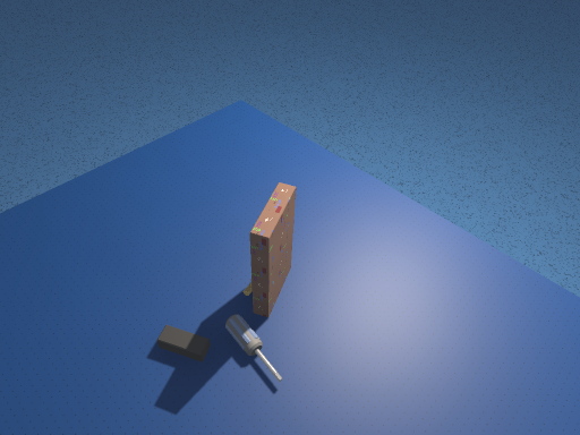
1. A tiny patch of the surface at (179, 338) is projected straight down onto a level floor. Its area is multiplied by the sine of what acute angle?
Approx. 90 degrees.
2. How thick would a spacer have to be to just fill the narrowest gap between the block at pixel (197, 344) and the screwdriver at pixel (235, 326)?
Approx. 27mm.
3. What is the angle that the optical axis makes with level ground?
Approx. 46 degrees.
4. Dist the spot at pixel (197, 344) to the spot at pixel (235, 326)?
Approx. 51mm.
